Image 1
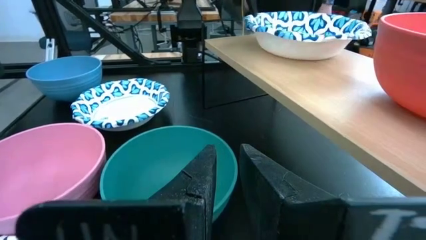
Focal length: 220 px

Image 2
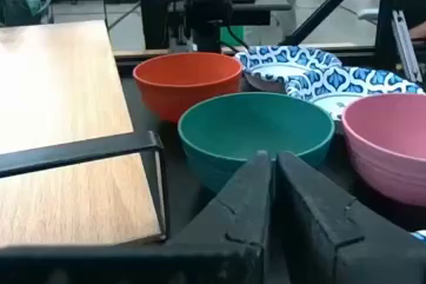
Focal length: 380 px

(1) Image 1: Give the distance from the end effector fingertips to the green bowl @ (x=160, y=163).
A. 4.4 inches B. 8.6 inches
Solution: B
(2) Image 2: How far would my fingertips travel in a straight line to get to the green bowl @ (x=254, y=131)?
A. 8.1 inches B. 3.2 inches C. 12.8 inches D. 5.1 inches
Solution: C
